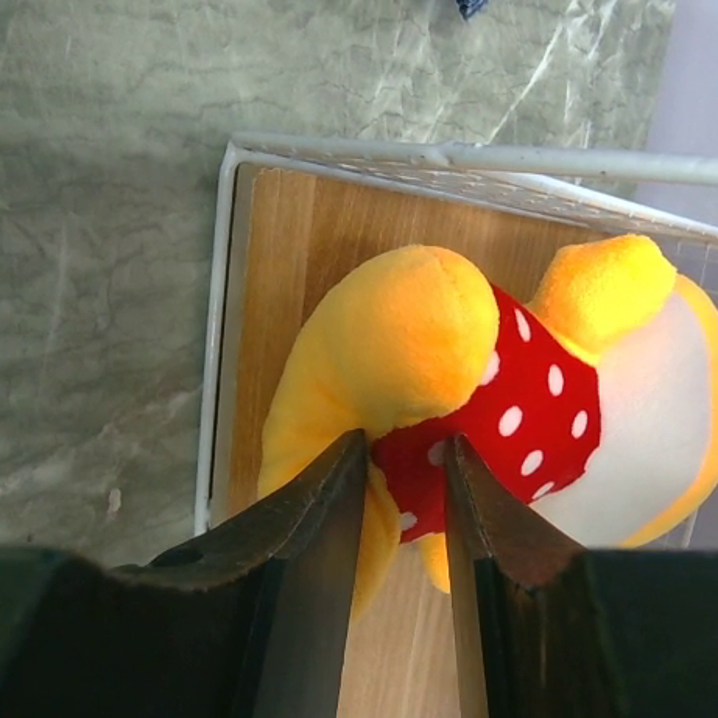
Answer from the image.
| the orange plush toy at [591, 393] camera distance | 17.1 cm. |
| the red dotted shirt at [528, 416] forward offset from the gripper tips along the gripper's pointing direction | 1.0 cm. |
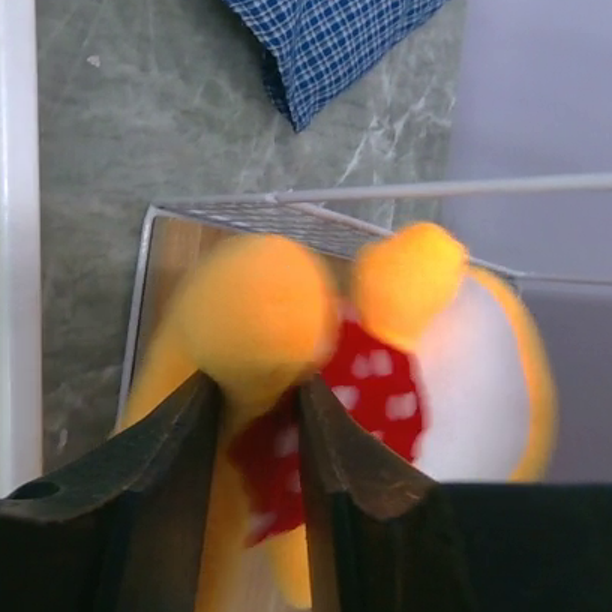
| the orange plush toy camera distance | 17.0 cm. |
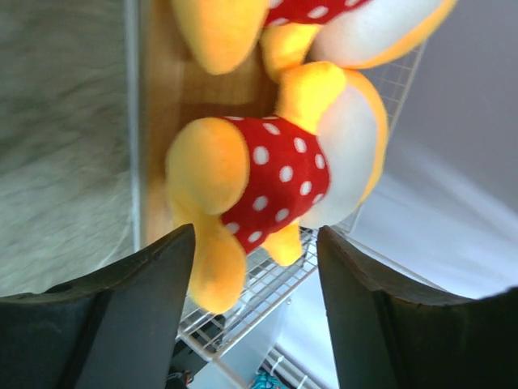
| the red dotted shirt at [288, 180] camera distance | 16.7 cm. |
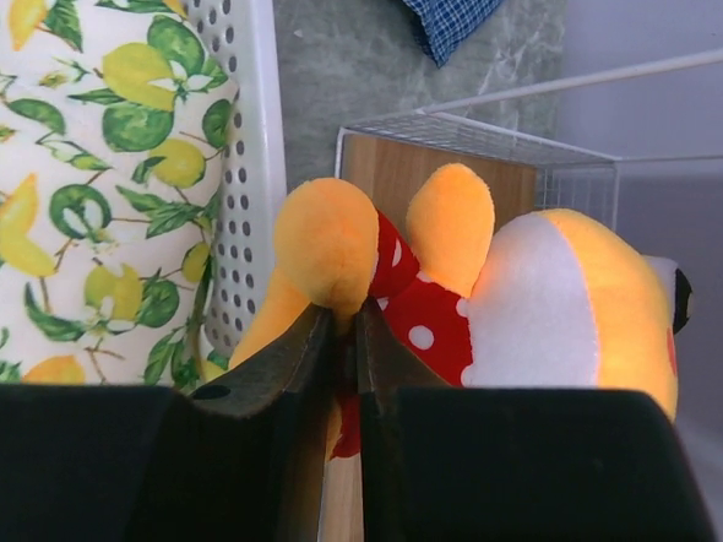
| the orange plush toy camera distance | 14.4 cm. |
